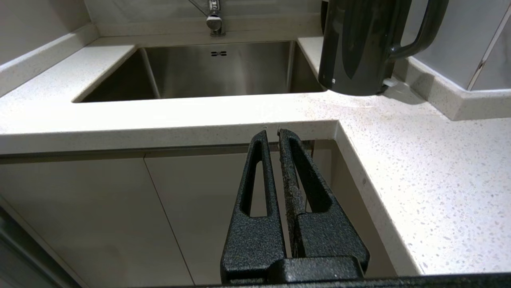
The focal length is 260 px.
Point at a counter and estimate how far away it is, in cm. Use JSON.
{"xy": [419, 160], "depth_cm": 32.9}
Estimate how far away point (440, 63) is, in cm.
43.2
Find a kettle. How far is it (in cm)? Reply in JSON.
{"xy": [359, 48], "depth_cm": 42.3}
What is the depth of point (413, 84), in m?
0.482
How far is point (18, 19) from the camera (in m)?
0.568
